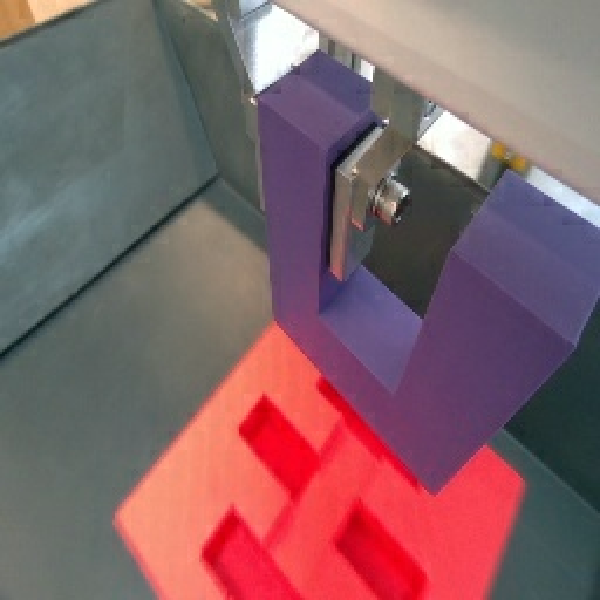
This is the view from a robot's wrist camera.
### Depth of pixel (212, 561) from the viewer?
~11.6 in

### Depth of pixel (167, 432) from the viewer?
~14.1 in

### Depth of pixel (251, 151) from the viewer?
~18.2 in

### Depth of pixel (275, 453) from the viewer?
~13.5 in

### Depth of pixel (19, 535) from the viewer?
~12.3 in

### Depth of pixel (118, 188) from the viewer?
~17.8 in

